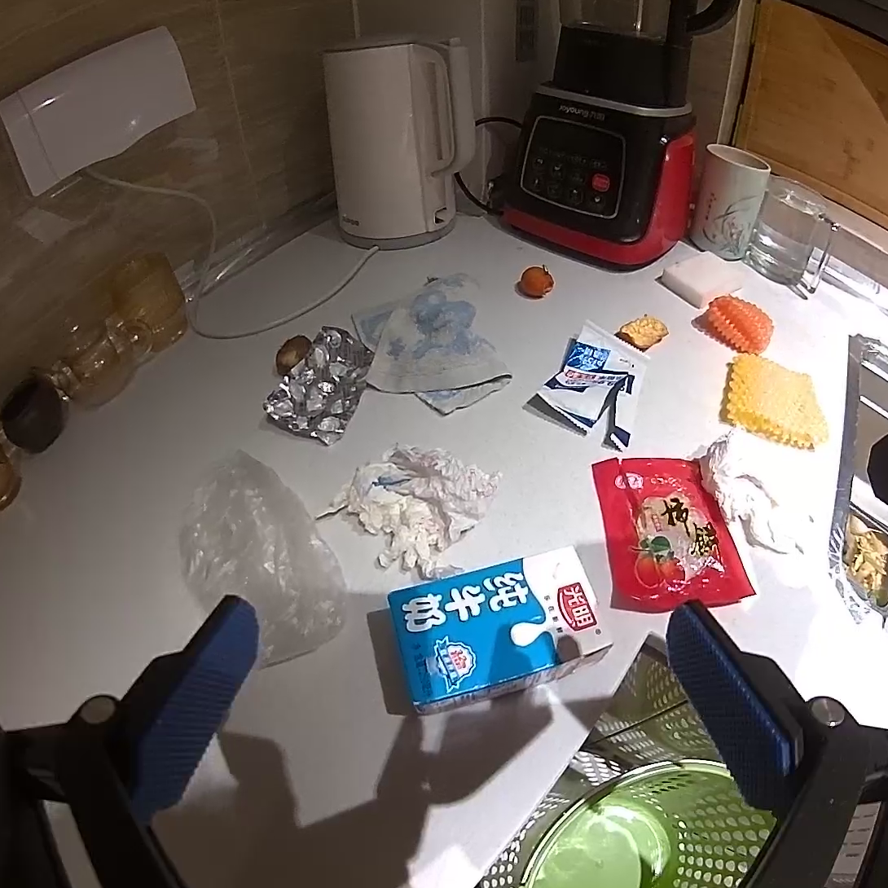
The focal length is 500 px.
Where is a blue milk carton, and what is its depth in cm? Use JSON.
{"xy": [498, 633], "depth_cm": 24.5}
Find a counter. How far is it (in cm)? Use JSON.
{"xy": [63, 592], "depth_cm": 29.9}
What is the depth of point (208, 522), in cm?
29.6
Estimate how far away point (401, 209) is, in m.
0.52
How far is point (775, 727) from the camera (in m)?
0.06
